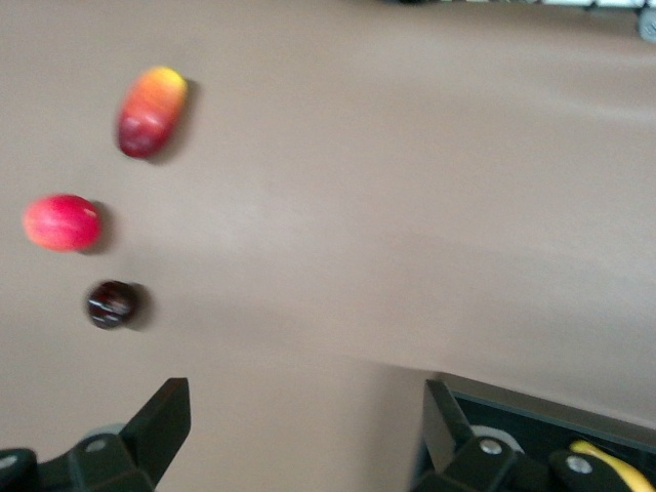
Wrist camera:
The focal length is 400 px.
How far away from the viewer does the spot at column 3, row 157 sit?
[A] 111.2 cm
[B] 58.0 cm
B
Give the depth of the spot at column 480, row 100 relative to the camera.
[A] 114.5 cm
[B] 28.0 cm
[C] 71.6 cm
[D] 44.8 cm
D
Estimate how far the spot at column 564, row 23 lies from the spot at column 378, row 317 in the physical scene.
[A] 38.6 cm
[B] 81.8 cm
A
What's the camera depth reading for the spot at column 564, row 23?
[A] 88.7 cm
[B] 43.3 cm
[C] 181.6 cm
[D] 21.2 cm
B
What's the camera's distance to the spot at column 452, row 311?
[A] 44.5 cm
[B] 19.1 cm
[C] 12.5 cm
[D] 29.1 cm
A
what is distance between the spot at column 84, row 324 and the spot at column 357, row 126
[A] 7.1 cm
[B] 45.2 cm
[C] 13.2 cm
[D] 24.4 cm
B
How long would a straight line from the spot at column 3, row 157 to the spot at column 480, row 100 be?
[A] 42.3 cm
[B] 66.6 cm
B
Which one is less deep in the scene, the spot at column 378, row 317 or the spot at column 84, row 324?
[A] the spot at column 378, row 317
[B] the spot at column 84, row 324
A
